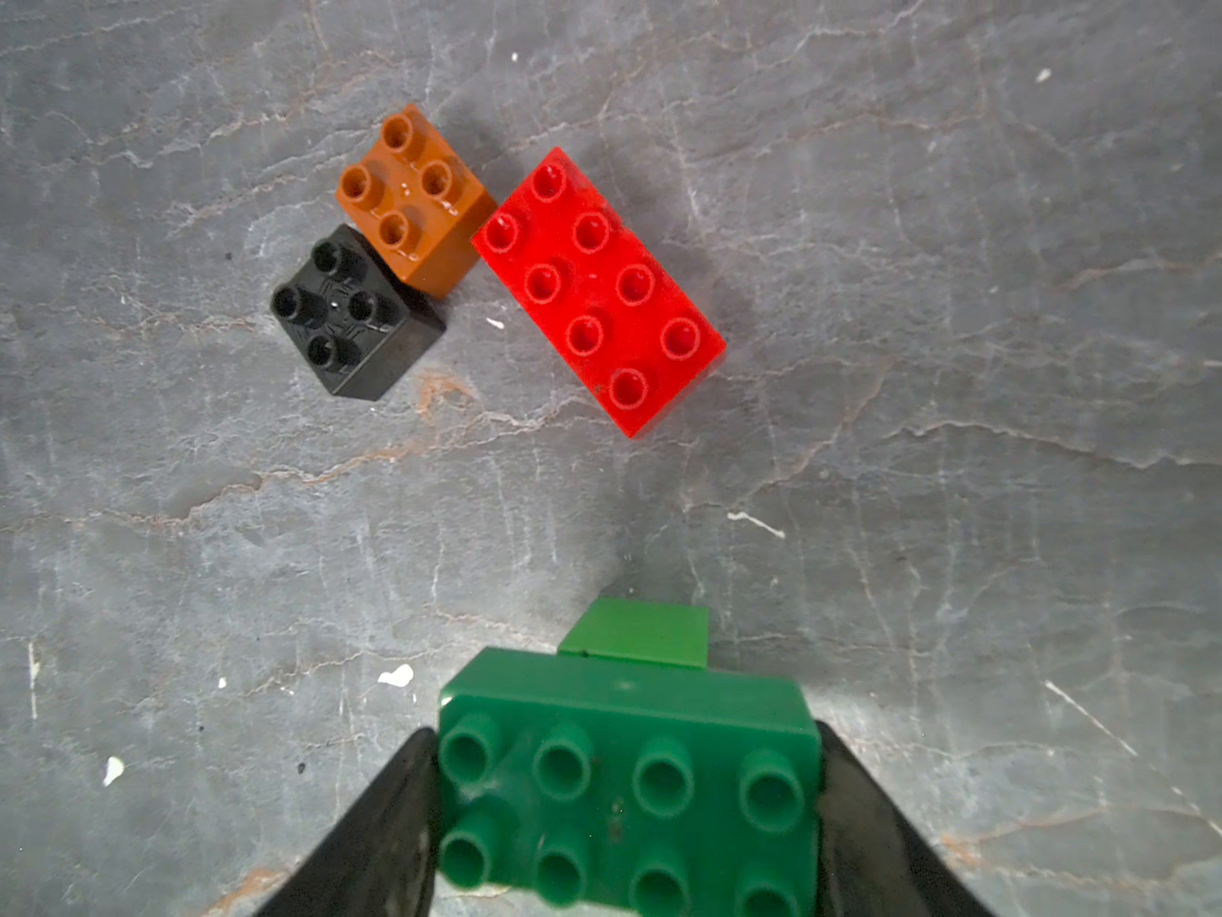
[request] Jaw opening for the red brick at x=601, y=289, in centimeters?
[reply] I'd put it at 3.1 centimeters.
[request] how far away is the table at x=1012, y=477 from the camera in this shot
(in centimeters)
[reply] Estimated at 12.7 centimeters.
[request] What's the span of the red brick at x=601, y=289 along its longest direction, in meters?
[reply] Around 0.064 meters long.
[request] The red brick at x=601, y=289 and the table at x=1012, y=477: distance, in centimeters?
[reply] Estimated: 11.0 centimeters.
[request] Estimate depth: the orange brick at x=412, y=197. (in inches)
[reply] Estimated at 5.3 inches.
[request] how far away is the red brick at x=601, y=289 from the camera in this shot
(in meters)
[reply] Depth: 0.126 meters.
